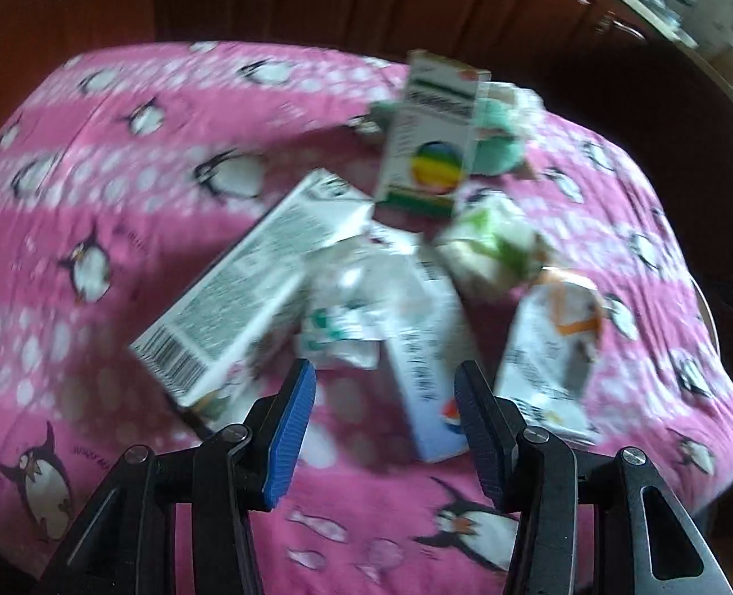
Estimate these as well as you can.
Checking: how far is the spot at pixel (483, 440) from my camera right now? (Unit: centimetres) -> approximately 8.4 centimetres
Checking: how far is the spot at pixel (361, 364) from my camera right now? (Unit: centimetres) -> approximately 15.9 centimetres
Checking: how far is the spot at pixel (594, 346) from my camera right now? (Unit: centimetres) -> approximately 18.1 centimetres
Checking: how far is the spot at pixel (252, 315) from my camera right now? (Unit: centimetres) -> approximately 12.5 centimetres
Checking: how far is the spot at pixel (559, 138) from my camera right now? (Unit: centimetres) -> approximately 31.9 centimetres
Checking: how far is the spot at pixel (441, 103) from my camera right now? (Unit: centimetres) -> approximately 18.5 centimetres
